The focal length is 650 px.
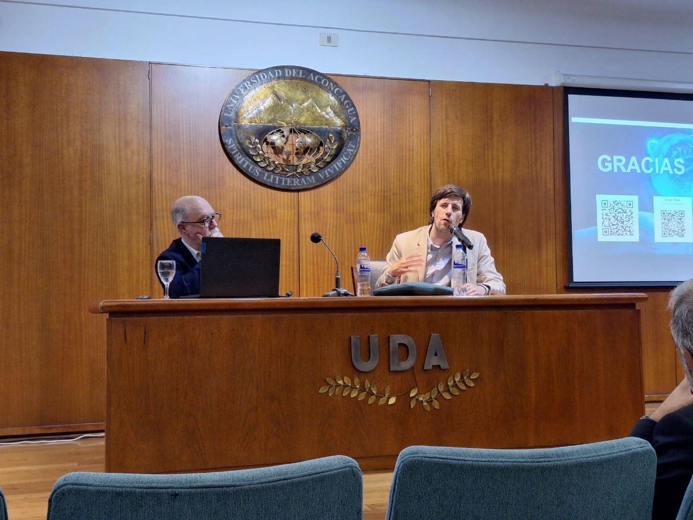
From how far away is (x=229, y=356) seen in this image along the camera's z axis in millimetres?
2379

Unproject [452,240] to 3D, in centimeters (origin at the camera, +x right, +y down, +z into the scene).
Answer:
(59, -11, 359)

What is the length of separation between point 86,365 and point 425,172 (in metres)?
2.63

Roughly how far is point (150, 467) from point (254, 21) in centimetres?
329

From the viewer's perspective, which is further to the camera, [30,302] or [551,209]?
[551,209]

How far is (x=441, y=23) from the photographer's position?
4863mm

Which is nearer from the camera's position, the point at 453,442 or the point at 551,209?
the point at 453,442

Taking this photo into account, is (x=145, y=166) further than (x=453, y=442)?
Yes

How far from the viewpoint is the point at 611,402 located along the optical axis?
268cm

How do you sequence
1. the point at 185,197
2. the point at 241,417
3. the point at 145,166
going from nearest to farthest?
1. the point at 241,417
2. the point at 185,197
3. the point at 145,166

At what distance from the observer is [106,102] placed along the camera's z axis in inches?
165

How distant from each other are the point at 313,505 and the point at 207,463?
1.57 m

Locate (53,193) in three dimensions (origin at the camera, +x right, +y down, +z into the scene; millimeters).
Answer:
(-1842, -418, 4082)

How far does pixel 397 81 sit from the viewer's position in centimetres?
466

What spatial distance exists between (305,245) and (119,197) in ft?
4.09

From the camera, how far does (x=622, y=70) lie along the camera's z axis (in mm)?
5160

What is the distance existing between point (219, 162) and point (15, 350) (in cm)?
173

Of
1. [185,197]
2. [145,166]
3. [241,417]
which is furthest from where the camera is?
[145,166]

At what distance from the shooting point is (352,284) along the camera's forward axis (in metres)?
4.62

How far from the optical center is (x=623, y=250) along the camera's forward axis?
5047mm

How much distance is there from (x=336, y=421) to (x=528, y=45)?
3725 mm

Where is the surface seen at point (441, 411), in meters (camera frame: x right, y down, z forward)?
(0.37, 0.60, 2.54)

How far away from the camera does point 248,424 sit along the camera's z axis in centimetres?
237
